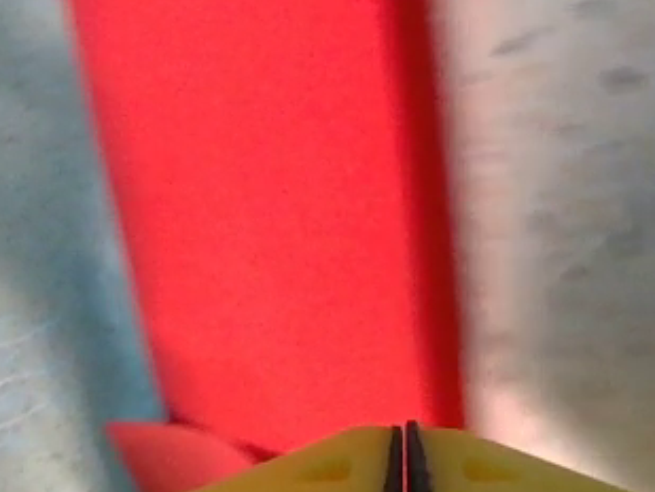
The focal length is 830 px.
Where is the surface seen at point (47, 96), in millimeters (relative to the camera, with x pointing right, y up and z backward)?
(-71, 38, -213)

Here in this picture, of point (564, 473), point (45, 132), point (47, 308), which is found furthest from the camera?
point (47, 308)

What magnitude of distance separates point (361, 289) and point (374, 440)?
1.31 inches

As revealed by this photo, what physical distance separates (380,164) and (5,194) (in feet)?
0.646

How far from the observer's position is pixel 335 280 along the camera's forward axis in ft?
0.396

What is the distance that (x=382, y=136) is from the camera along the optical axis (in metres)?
0.103

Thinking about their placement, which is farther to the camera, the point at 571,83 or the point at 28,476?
the point at 28,476

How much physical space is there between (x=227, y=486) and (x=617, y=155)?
1.89 inches

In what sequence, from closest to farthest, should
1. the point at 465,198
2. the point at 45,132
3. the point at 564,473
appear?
the point at 564,473 → the point at 465,198 → the point at 45,132

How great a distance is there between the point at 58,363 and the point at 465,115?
0.678ft

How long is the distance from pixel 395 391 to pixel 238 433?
0.055 metres

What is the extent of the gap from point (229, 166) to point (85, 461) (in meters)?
0.171

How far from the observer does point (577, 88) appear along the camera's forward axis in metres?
0.081

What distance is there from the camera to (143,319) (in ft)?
0.602

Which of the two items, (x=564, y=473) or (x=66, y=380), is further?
(x=66, y=380)

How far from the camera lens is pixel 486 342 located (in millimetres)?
104

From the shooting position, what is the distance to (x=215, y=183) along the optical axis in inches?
5.49

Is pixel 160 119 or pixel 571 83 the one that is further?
pixel 160 119

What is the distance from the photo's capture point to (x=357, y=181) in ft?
0.360

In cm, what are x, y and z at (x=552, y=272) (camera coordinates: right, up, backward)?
(2.5, -0.3, -9.2)

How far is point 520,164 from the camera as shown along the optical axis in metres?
0.091

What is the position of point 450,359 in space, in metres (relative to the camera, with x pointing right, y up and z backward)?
(0.016, -0.015, -0.110)

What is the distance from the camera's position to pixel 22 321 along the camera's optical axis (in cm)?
29.4
